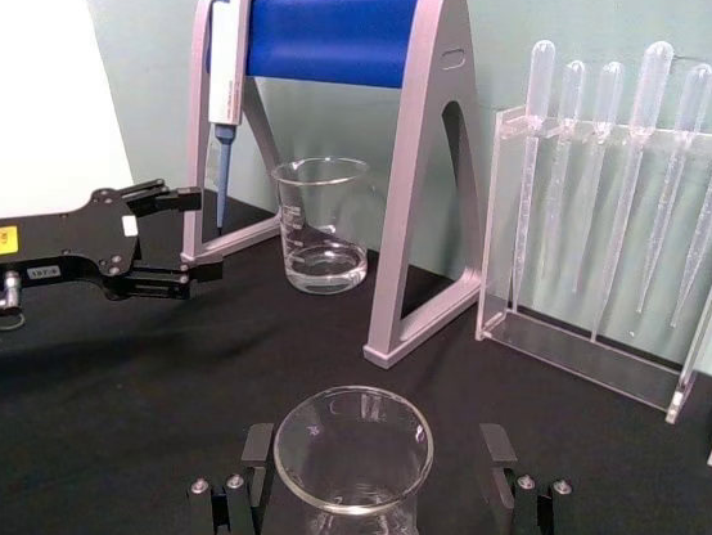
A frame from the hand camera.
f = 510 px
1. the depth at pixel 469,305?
46.8 cm
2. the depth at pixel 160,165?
93.2 cm
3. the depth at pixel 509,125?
34.8 cm
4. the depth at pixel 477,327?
42.3 cm
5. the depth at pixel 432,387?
37.5 cm
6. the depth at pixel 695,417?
33.7 cm
